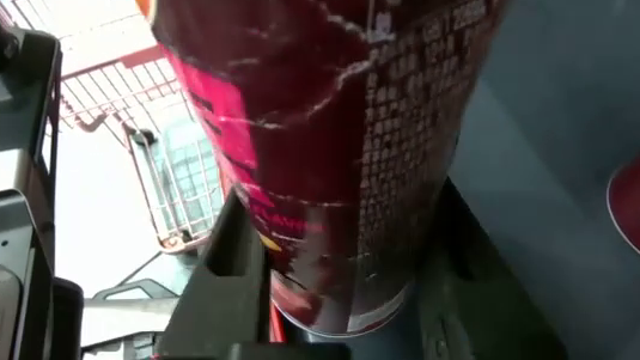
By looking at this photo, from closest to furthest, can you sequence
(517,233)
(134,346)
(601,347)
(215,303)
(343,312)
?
1. (215,303)
2. (343,312)
3. (601,347)
4. (517,233)
5. (134,346)

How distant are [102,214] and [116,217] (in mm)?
53

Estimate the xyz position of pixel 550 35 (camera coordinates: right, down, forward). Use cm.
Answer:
(14.9, -9.4, 25.6)

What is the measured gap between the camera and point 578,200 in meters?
0.188

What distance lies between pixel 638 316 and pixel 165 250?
3.697 ft

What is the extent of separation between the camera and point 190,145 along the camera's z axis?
4.523 ft

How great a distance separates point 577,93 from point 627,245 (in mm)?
95

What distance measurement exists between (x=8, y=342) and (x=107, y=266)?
92.0cm

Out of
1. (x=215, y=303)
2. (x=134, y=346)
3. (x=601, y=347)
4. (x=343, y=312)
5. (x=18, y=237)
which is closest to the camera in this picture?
(x=215, y=303)

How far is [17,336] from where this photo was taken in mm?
314

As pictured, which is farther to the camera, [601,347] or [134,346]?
[134,346]

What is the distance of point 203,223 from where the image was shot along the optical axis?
3.884ft

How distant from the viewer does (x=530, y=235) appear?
0.179m

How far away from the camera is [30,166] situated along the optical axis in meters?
0.386

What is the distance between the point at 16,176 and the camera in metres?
0.372

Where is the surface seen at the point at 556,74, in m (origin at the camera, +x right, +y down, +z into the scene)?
(0.140, -0.062, 0.235)

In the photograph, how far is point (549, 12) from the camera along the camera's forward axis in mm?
269

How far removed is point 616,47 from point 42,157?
1.673 ft

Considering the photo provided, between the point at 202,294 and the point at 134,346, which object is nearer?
the point at 202,294

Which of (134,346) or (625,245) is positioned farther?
(134,346)

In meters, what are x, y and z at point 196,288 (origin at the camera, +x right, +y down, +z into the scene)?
(-0.025, 0.022, 0.080)

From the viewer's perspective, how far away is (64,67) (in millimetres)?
584

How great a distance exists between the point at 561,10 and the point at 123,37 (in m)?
0.615
